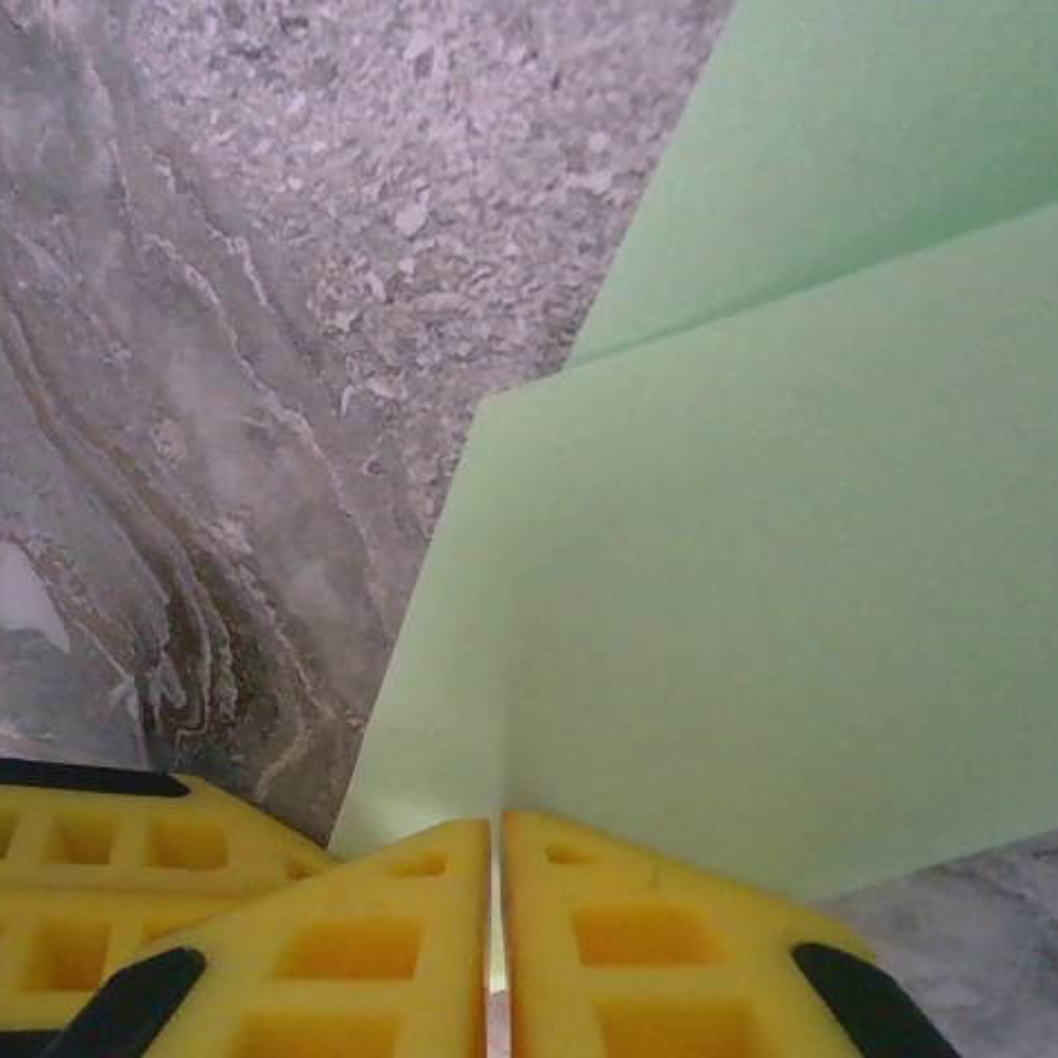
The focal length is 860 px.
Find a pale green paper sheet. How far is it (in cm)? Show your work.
Pixel: (803, 596)
Edges: (710, 327), (875, 878)
Apparent size = sqrt((875 - 710)^2 + (878 - 327)^2) = 575 px
Physical size ≈ 4.6 cm
Depth = focal length * physical size / apparent size = 860 * 4.6 / 575 = 6.9 cm
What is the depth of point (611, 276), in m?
0.074
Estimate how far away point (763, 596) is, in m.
0.065
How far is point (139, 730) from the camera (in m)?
0.136
